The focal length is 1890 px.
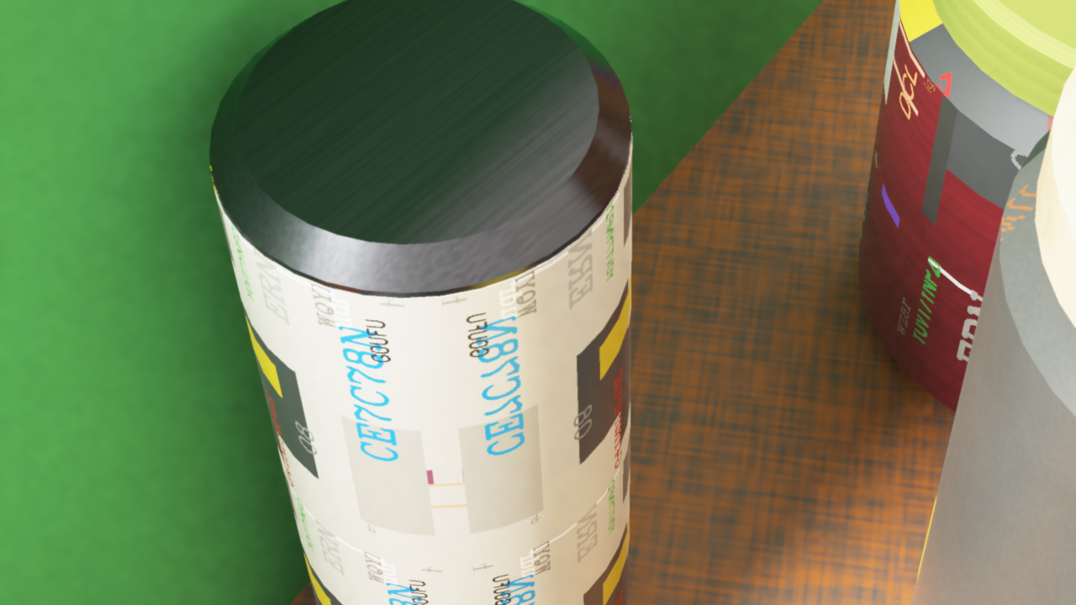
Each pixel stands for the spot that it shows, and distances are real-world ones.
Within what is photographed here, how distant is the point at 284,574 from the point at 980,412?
14.2 cm

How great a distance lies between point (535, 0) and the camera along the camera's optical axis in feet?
1.050

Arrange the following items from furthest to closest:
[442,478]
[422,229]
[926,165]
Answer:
[926,165] > [442,478] > [422,229]

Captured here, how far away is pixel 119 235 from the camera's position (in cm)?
25.0

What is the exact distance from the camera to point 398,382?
0.768 feet

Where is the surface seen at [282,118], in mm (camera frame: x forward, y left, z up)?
(233, 32, 23)

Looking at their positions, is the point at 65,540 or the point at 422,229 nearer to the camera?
the point at 422,229

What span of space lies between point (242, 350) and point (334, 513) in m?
0.036

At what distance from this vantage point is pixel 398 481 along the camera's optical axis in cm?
25.2

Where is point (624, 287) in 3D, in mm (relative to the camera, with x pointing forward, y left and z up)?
(249, -11, 2)

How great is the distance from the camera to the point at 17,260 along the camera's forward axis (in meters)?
0.235

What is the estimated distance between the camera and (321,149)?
0.754ft

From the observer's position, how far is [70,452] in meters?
0.263

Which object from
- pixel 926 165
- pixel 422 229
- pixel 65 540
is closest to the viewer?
pixel 422 229

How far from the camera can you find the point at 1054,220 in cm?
21.7

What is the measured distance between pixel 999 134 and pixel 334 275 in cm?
13.1

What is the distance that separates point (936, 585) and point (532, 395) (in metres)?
0.076

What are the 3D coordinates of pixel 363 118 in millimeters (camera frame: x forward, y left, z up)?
(233, 22, 23)

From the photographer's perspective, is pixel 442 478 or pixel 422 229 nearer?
pixel 422 229

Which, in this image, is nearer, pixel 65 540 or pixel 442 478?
pixel 442 478

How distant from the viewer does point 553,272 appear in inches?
8.90

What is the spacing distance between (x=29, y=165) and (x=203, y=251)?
0.142ft

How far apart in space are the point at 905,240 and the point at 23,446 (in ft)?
0.545
